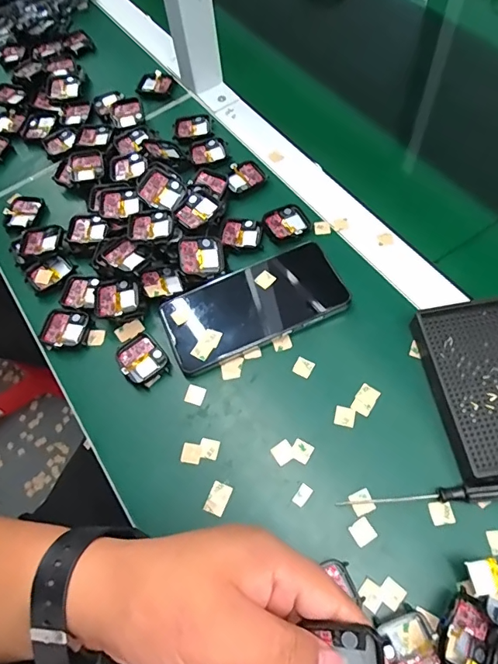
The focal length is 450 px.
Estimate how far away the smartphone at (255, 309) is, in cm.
41.2
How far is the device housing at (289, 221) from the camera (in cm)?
45.3
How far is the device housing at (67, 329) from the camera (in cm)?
42.3
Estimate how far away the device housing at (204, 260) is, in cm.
42.9
